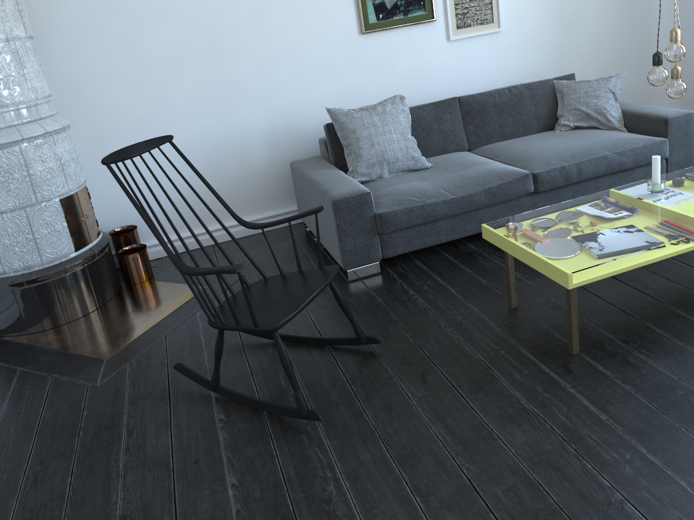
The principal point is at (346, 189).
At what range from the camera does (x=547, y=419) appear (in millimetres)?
2004

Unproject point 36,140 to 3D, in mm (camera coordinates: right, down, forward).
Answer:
(-1603, -250, 3078)

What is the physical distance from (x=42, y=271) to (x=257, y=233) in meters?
1.42

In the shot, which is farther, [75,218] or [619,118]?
[619,118]

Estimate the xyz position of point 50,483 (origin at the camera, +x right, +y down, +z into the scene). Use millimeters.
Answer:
(-1030, 1023, 2073)

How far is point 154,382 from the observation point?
2.58m

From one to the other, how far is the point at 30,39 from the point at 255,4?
1342 mm

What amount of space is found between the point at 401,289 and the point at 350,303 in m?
0.27

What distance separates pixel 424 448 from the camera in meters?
1.96

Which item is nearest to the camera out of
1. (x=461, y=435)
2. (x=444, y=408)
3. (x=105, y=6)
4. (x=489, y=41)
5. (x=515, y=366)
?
(x=461, y=435)

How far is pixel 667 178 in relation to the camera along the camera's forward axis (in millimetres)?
11579

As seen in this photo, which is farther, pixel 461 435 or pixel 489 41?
pixel 489 41

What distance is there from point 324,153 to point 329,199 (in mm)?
853

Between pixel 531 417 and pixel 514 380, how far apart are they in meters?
0.21

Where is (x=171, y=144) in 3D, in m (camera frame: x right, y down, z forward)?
(-0.76, -0.19, 2.59)

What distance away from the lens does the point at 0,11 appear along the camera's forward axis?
2.95 metres

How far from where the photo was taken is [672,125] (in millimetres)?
3629

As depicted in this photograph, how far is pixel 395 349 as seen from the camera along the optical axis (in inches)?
100

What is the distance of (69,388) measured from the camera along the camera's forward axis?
2.63 metres

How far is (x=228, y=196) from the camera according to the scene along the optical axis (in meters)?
4.07

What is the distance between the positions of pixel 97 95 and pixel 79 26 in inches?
16.1

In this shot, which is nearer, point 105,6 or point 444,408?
point 444,408

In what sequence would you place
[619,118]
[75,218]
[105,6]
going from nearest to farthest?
[75,218], [105,6], [619,118]
